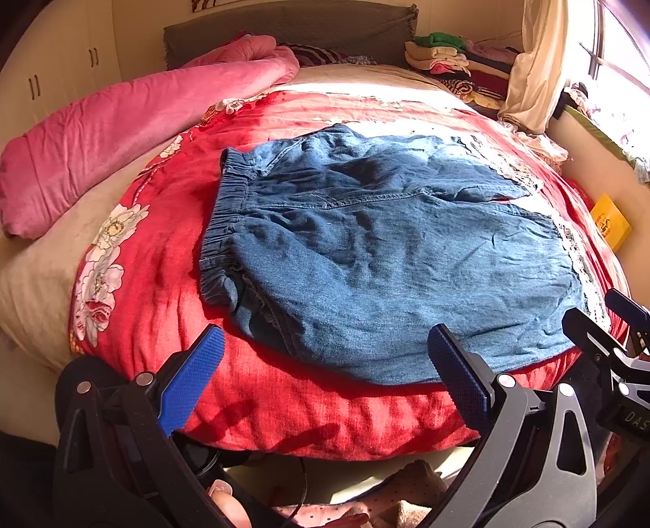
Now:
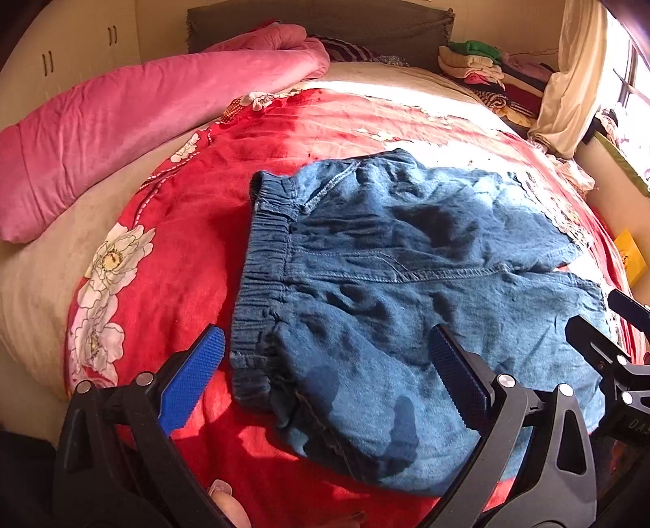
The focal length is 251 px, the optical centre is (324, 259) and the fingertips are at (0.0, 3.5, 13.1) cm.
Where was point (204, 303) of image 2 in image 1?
[185, 238]
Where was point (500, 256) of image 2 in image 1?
[419, 184]
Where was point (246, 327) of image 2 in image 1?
[212, 241]
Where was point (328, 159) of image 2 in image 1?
[282, 139]
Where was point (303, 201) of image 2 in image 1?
[260, 167]
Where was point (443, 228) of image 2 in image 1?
[370, 172]
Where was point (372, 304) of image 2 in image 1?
[304, 220]
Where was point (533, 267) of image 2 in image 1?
[459, 194]
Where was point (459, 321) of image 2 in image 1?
[378, 229]
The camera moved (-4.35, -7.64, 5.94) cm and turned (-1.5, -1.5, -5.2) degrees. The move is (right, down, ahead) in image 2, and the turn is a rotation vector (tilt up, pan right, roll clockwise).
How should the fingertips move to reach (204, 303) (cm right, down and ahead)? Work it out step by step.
In image 1: (185, 238)
Lens distortion: too large to triangulate
Depth ≈ 18.2 cm
Right of the camera ≈ -9.6 cm
Down from the camera ≈ 3.5 cm
Offset = (right, down, depth) - fingertips = (-9.6, 3.5, 18.2) - (0.0, 3.5, 13.1) = (-9.6, 0.0, 5.1) cm
Would closing now pinch that exact spot? no
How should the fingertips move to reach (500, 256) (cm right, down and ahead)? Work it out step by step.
In image 1: (419, 184)
Lens distortion: too large to triangulate
Depth ≈ 19.1 cm
Right of the camera ≈ 16.4 cm
Down from the camera ≈ -0.3 cm
Offset = (right, down, depth) - fingertips = (16.4, -0.3, 19.1) - (0.0, 3.5, 13.1) = (16.4, -3.8, 6.0) cm
Would closing now pinch that exact spot? no
